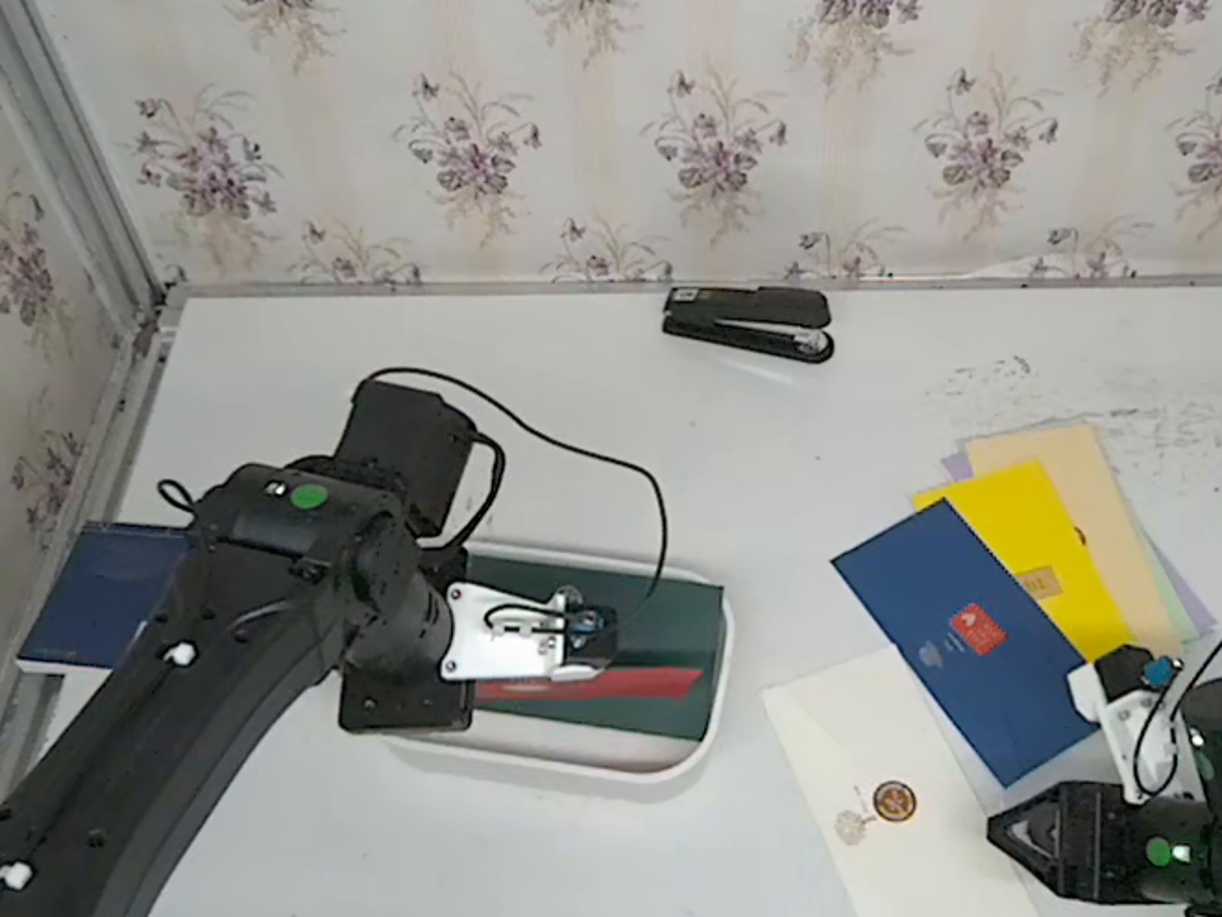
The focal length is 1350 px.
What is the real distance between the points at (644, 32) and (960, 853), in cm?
66.3
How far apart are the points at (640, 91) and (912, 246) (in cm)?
29.5
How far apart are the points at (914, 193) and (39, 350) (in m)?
0.756
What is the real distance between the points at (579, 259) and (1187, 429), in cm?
56.0
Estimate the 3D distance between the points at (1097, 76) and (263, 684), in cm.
86.0
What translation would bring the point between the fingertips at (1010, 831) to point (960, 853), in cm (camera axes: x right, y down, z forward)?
-2.6, 2.7, 3.9
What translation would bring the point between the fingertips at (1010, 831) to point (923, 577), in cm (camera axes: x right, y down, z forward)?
-3.2, -14.0, 17.6
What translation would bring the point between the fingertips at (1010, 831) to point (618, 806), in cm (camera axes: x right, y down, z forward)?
-25.5, -0.1, 5.1
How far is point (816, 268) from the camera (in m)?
1.268
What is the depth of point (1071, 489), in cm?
108.4
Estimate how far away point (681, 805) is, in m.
0.918
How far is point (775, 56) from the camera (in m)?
1.100
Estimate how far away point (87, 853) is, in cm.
44.6
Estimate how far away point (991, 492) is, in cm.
108.4
